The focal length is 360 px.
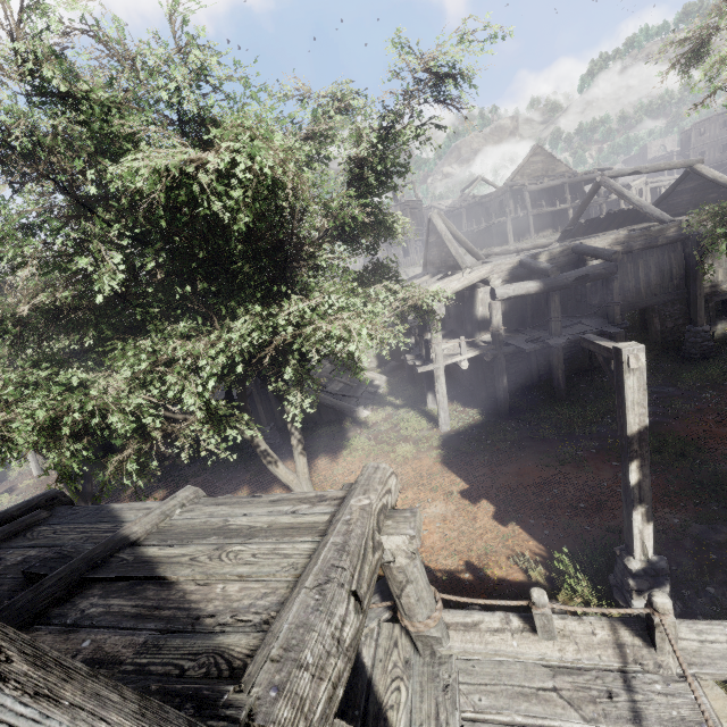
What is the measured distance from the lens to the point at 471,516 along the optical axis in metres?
9.70

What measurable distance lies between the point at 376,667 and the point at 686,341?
17.3m

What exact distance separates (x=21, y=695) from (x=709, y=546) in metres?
10.2

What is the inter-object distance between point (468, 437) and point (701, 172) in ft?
62.9

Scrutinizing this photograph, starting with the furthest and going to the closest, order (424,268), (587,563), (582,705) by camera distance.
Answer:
(424,268)
(587,563)
(582,705)

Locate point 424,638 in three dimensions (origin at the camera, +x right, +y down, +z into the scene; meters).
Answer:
(0.70, 3.16, 4.17)

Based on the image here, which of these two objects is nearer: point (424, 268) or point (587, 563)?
point (587, 563)

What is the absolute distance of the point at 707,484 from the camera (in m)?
8.51

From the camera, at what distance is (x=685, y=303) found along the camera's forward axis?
16062mm

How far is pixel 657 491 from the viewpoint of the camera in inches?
347

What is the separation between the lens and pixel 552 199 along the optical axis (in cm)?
3616

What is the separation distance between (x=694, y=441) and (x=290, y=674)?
12.8 meters

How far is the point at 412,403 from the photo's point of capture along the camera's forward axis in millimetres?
18094

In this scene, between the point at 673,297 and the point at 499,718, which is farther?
the point at 673,297

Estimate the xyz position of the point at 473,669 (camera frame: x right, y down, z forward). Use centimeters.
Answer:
(125, 349, 415)

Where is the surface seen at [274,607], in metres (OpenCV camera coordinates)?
(-0.52, 1.43, 2.13)

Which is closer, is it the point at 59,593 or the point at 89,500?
the point at 59,593

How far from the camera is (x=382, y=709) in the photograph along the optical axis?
3973mm

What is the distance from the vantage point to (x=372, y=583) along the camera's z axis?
227cm

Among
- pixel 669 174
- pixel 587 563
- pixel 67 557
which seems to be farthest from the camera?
pixel 669 174

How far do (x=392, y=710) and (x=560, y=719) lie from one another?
169 cm

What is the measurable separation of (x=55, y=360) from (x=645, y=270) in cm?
2116

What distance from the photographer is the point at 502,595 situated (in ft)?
24.0
